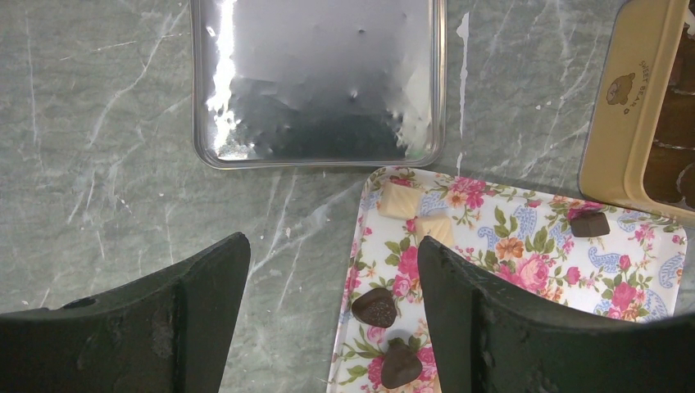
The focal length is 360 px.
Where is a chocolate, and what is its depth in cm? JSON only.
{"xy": [372, 306], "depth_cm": 26.6}
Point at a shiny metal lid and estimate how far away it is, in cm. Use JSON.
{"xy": [320, 78], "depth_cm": 26.6}
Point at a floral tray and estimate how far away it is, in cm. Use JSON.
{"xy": [609, 274], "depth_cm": 31.4}
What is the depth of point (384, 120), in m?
0.276
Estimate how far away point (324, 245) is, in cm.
27.7
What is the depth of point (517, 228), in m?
0.298
